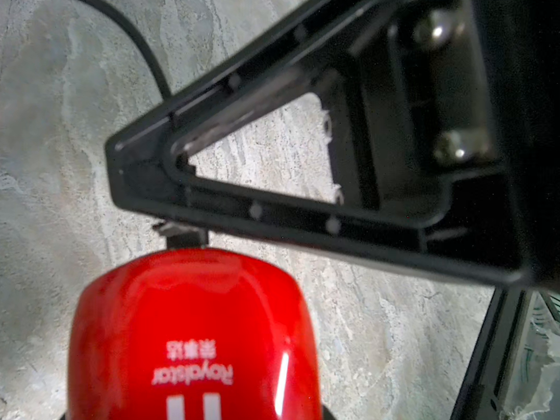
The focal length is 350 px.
Q: the depth at the surface at (358, 305) (cm)? Number only.
A: 29.6
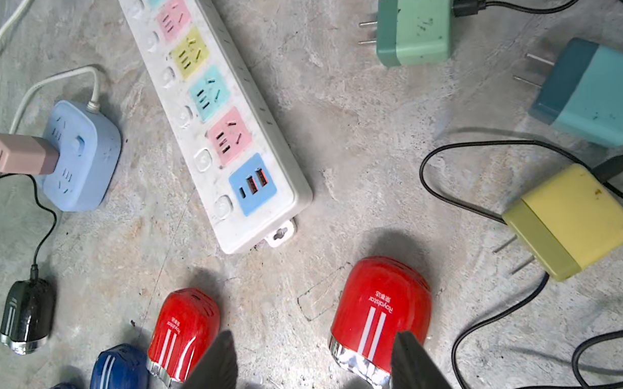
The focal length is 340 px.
Q: the depth at the surface at (96, 65) (cm)? Number only.
A: 38.3
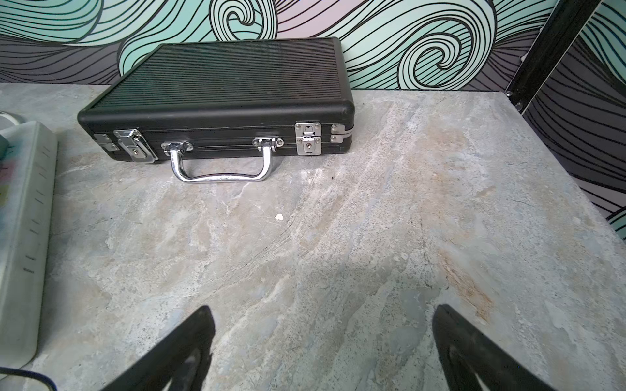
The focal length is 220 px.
Q: the depth at the surface at (452, 237) (cm)? Number only.
A: 21.1
